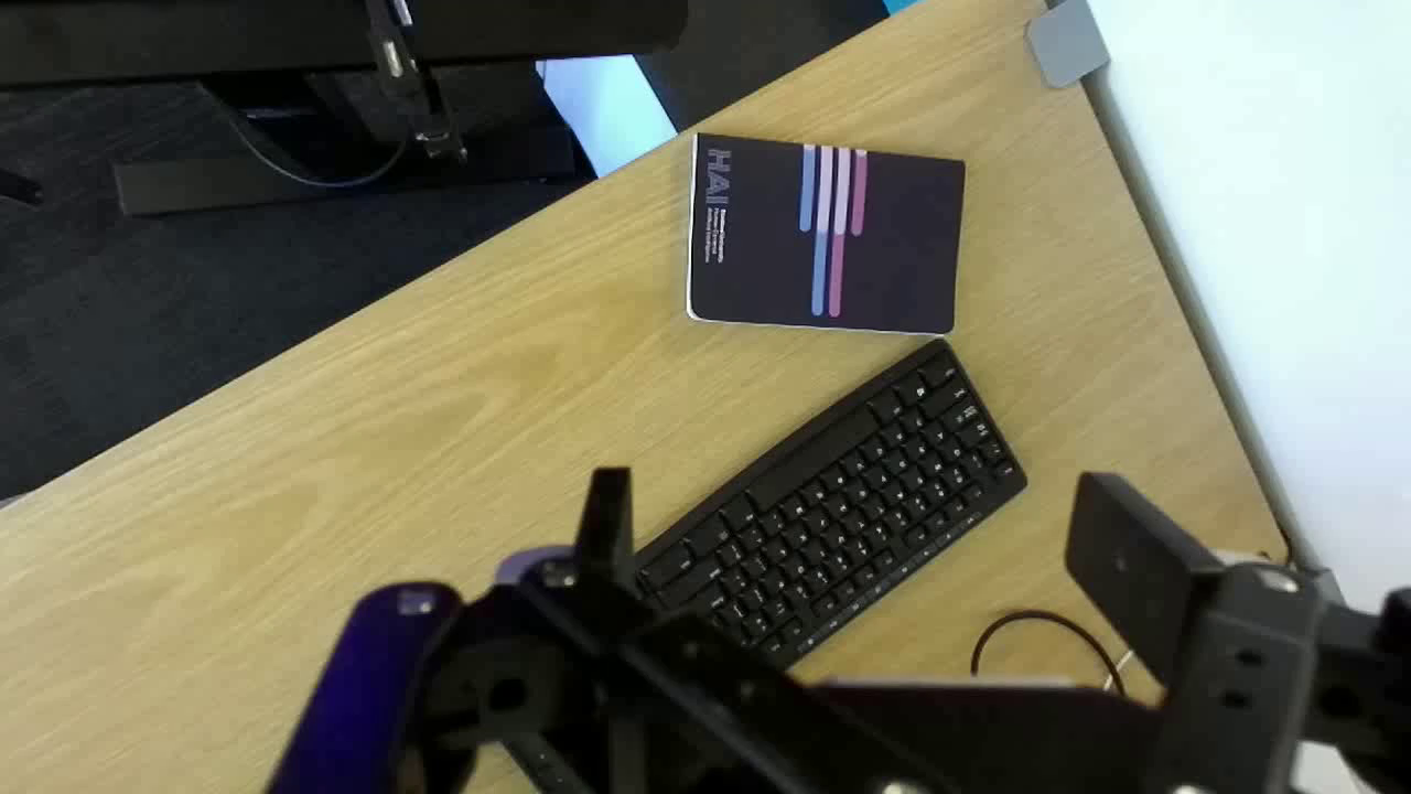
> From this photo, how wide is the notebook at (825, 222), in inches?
5.1 inches, roughly.
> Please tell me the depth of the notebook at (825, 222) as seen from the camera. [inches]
Approximately 22.9 inches.
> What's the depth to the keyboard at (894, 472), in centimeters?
The camera is 61.1 centimeters from the keyboard at (894, 472).
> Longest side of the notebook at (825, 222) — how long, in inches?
Approximately 8.0 inches.
